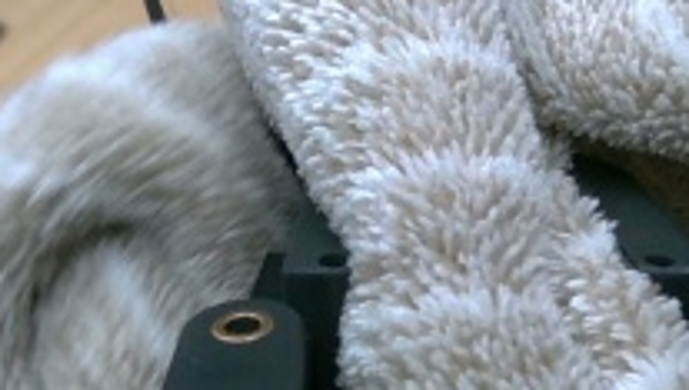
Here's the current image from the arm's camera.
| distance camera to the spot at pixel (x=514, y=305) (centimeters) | 6.9 |
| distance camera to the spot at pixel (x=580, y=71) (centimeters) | 8.5 |
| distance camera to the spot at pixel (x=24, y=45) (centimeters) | 44.4 |
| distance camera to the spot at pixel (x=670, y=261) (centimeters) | 7.8 |
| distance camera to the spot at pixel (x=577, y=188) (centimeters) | 9.2 |
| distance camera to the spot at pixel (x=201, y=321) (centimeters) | 7.6 |
